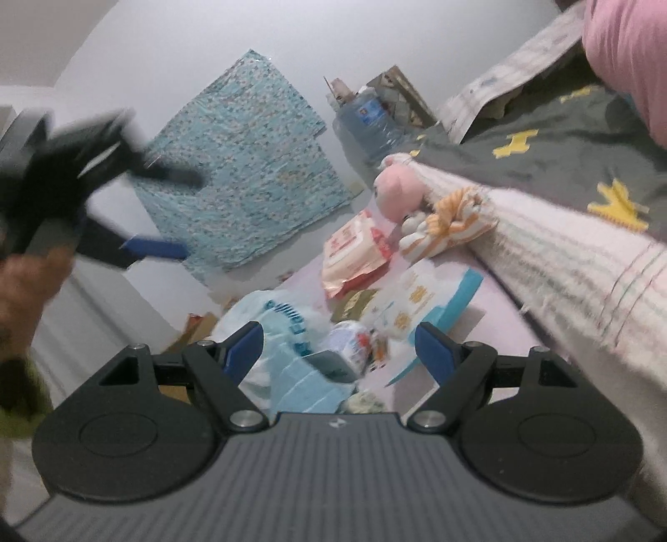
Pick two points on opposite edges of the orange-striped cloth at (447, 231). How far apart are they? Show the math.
Real size ≈ 5.3 cm
Edges: (434, 204), (455, 246)
Size in pixels = √((455 − 434)² + (246 − 204)²) = 47 px
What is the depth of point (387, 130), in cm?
163.9
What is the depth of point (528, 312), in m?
0.23
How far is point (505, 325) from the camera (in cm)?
24.5
